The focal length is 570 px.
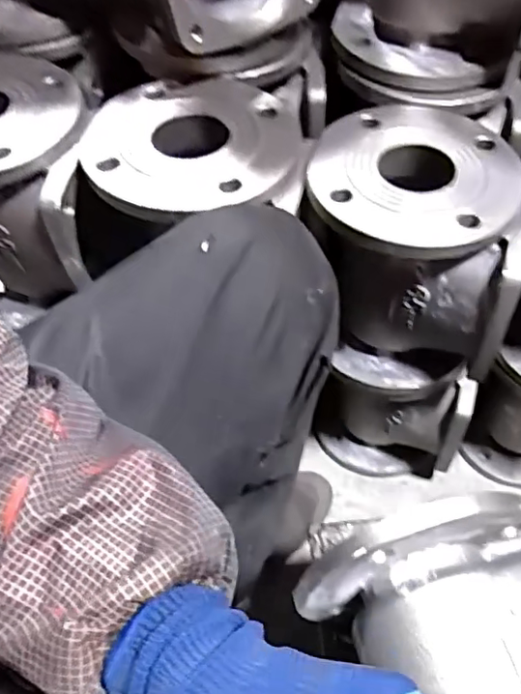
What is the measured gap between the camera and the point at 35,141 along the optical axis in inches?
21.98

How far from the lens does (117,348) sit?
1.218 feet

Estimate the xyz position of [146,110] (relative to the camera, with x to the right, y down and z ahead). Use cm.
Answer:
(-8.7, -18.8, 55.3)

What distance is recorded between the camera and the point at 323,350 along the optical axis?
15.44 inches

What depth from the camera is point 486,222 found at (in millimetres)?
451

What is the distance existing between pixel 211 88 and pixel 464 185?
251 millimetres

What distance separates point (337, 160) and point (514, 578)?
14.11 inches

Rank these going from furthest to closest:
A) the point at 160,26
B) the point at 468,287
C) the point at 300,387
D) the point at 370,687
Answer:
the point at 160,26, the point at 468,287, the point at 300,387, the point at 370,687

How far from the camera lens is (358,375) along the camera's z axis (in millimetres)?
595

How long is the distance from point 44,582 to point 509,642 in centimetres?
24.5

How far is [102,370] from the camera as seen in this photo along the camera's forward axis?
0.373 metres

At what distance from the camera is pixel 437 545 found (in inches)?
13.42

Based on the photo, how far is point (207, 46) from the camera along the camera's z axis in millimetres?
561

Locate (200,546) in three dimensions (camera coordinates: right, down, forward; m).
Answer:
(-0.022, 0.079, 0.217)

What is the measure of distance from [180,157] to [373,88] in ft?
0.638

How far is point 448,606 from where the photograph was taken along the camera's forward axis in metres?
0.306

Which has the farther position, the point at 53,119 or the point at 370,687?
the point at 53,119

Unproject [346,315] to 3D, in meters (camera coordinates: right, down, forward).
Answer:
(0.092, -0.024, 0.585)

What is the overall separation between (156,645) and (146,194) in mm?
372

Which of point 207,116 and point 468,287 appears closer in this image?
point 468,287

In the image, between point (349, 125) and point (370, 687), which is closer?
point (370, 687)

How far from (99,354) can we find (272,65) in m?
0.364

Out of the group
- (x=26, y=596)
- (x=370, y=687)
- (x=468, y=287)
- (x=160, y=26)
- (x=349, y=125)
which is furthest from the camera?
(x=160, y=26)
